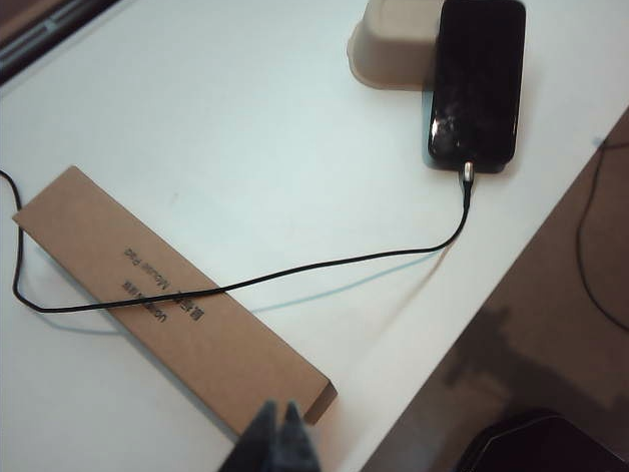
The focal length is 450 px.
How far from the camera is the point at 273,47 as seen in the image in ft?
1.783

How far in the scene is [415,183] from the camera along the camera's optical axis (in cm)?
45.1

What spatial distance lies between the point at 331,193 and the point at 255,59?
20.3cm

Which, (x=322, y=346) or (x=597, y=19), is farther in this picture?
(x=597, y=19)

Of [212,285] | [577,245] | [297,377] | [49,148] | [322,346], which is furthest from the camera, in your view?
[577,245]

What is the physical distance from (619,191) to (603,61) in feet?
2.973

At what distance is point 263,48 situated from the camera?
544mm

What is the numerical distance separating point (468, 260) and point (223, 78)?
33.8cm

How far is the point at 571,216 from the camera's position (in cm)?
121.4

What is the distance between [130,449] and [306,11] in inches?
19.99

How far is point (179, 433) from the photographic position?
1.206ft

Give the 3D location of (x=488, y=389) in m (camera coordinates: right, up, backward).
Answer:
(0.405, -0.357, -1.054)

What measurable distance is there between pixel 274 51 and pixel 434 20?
18.4cm

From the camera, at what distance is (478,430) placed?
1.020 meters

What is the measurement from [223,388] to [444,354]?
182mm

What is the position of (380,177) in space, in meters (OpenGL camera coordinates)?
(0.066, 0.059, -0.457)

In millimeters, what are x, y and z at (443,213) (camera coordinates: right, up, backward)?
(124, 21, -434)

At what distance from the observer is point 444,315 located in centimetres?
39.3

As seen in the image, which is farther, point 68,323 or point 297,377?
point 68,323

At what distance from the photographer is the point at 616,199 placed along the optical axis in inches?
48.40

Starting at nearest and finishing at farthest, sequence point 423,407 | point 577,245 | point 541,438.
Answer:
point 541,438, point 423,407, point 577,245

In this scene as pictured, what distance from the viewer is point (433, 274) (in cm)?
41.0
